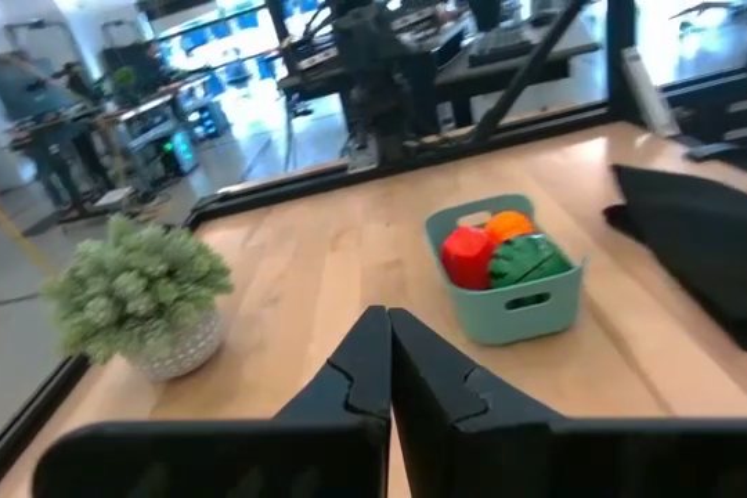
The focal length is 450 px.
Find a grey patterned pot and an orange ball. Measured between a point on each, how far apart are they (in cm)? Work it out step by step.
Grey patterned pot: pixel (201, 338), depth ≈ 40.8 cm
Orange ball: pixel (500, 228), depth ≈ 42.1 cm
Offset across the image ≈ 29.4 cm
Depth offset = 42.1 - 40.8 = 1.3 cm
Total distance = √(offset across the image² + depth offset²) = √(29.4² + 1.3²) = 29.4 cm
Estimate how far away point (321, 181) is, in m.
0.788
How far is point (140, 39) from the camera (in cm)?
441.2
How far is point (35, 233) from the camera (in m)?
4.334
